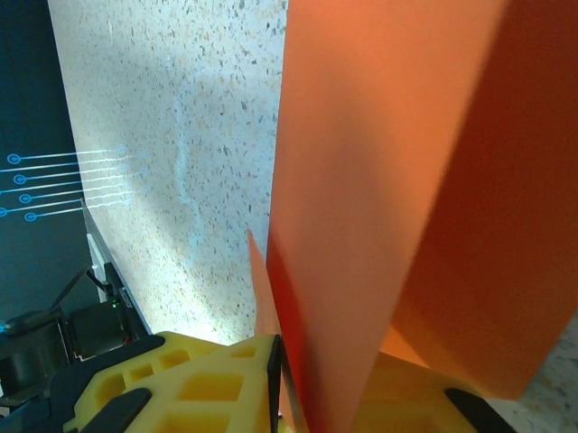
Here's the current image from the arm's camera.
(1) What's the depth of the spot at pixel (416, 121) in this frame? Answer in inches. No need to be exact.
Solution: Approximately 3 in
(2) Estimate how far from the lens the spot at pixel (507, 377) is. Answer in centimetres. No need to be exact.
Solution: Approximately 8 cm
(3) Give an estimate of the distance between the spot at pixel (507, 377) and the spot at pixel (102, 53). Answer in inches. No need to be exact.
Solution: Approximately 14 in
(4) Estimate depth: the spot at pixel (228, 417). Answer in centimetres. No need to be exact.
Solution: Approximately 5 cm
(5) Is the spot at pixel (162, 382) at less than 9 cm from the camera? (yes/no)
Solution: Yes
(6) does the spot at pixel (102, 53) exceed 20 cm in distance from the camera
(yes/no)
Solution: Yes
